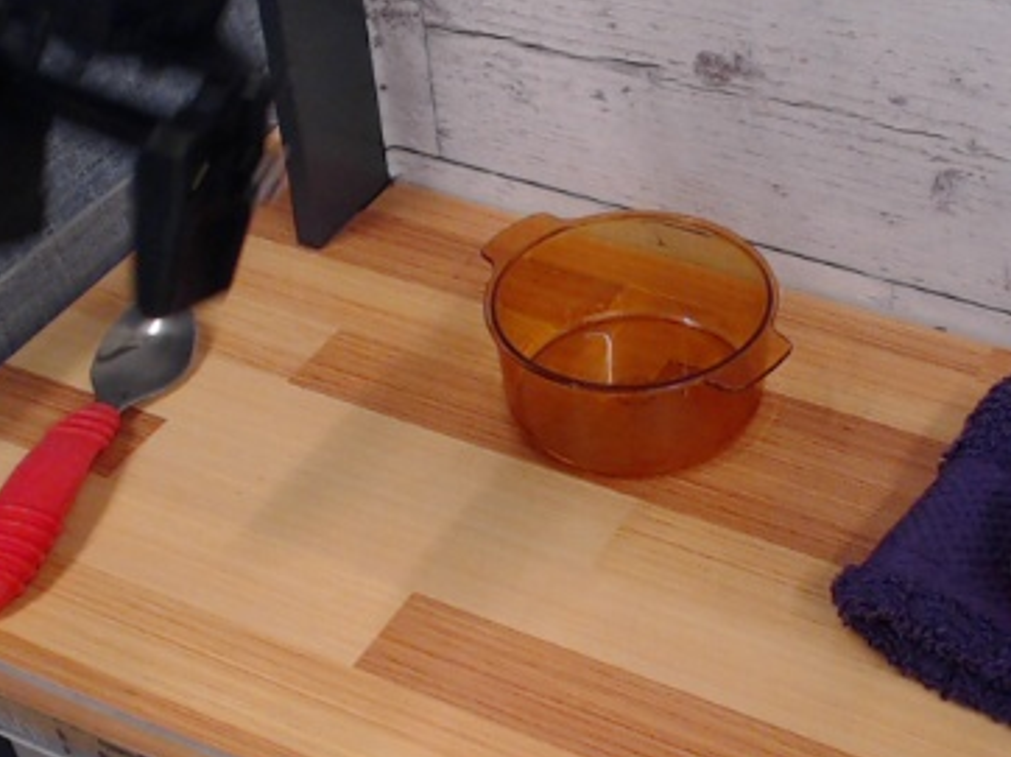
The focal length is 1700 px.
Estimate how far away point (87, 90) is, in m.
0.390
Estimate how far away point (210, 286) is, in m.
0.410
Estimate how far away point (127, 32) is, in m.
0.374
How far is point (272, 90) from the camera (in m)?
0.366
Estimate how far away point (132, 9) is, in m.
0.372
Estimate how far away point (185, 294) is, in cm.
40.2
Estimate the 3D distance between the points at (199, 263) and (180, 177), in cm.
3.5
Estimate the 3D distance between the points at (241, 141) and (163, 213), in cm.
2.4
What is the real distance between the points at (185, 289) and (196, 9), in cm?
6.4
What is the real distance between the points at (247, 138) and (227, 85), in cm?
1.3
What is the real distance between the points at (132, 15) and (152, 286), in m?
0.059
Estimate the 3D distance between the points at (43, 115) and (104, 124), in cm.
1.8
